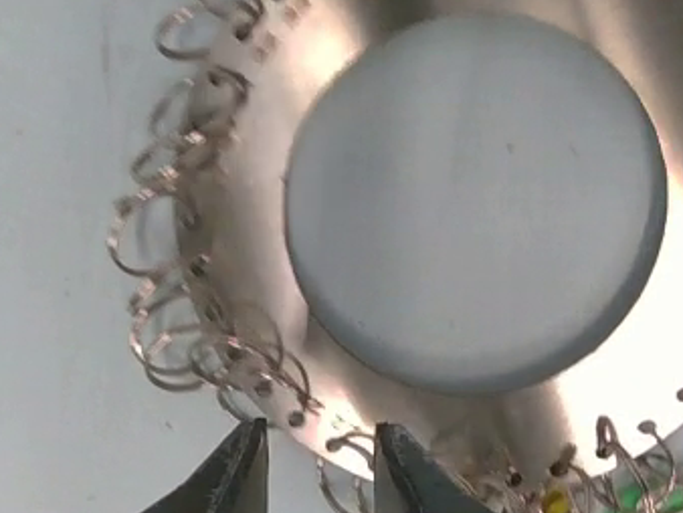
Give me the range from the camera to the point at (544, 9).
approximately 18.3 centimeters
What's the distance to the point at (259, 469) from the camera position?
approximately 12.0 centimeters
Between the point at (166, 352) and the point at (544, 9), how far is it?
approximately 12.1 centimeters
